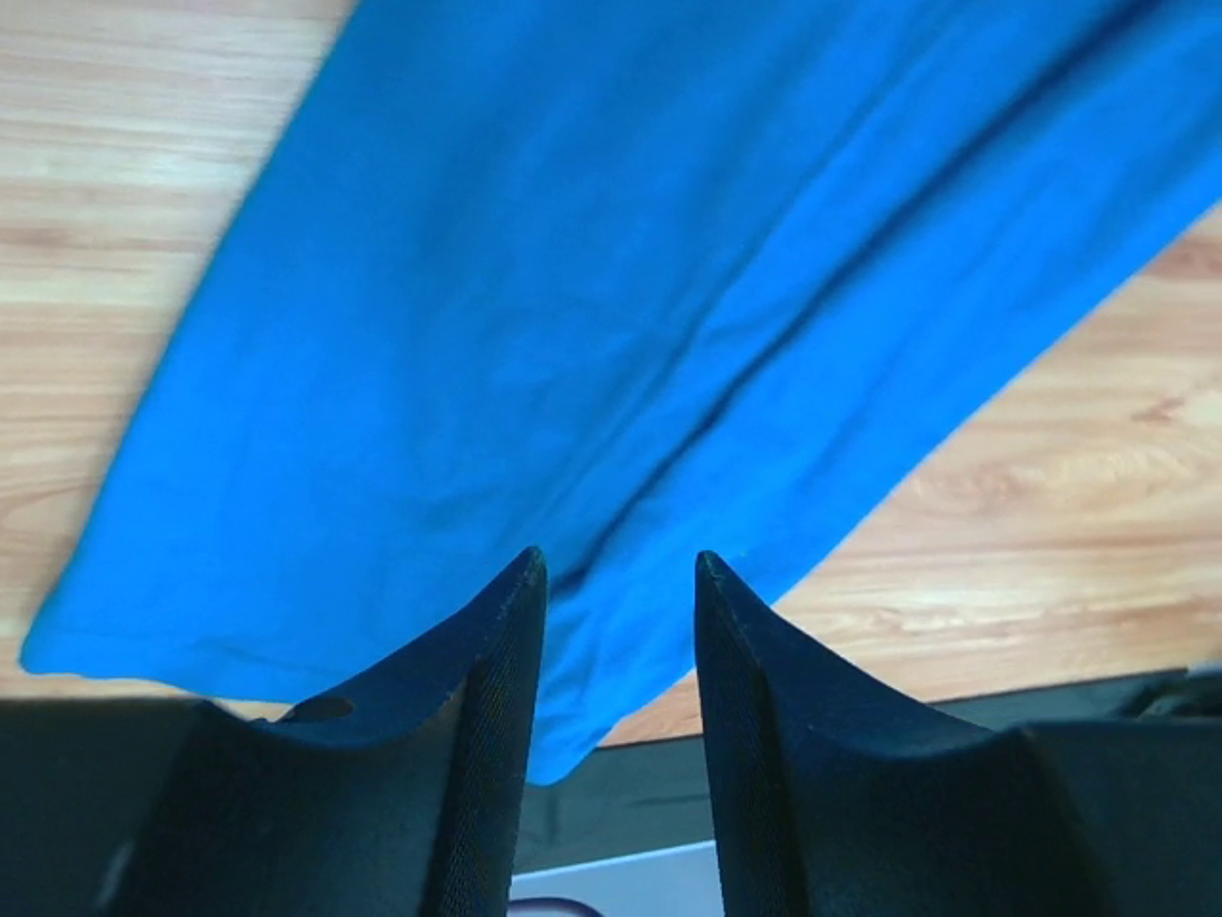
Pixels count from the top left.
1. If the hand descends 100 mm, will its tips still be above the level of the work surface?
no
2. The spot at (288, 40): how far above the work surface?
0 mm
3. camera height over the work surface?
183 mm
